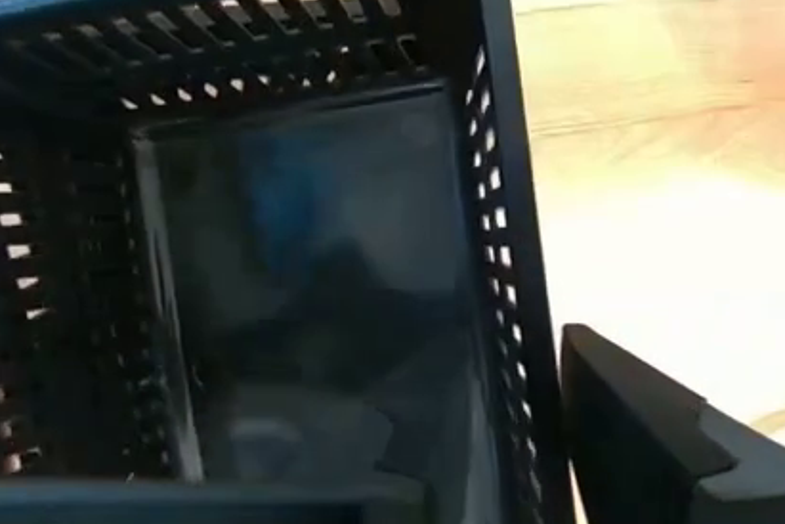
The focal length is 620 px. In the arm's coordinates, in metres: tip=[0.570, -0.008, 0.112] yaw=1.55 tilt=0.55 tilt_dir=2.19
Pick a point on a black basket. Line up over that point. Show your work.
Black basket: at (329, 29)
Where the gripper would land: (514, 370)
Gap right in the image ≈ -0.021 m
Gap up in the image ≈ 0.070 m
Image right, in the arm's axes = (cos(yaw), sin(yaw)) = (cos(1.55), sin(1.55)) = (0.021, 1.000)
Image up, in the arm's axes = (-sin(yaw), cos(yaw)) = (-1.000, 0.021)
Move = gap right × image right + gap up × image up = -0.021 × (0.021, 1.000) + 0.070 × (-1.000, 0.021) = (-0.070, -0.020) m
Goal = tip + move = (0.570, -0.008) + (-0.070, -0.020) = (0.500, -0.028) m
Length of the move = √((-0.070)² + (-0.020)²) = 0.073 m
Lined up to begin with (within 0.02 m)? 0.073 ≥ 0.02, so no
